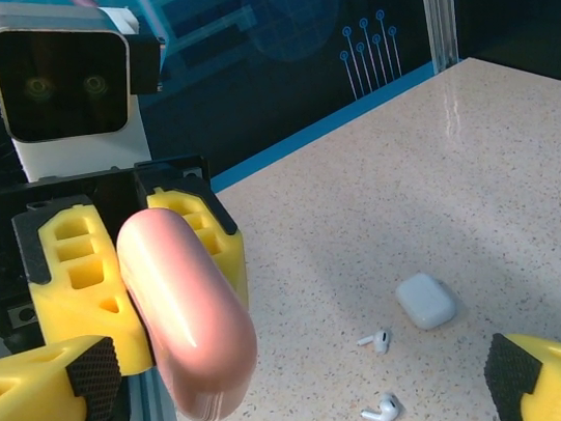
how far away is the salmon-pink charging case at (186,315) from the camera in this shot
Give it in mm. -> 98 mm
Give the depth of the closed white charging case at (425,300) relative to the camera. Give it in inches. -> 15.7 in
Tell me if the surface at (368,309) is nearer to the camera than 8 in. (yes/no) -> No
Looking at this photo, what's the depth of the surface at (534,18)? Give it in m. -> 0.617 m
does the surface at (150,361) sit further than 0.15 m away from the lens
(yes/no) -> No
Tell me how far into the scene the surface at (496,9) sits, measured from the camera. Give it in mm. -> 676 mm
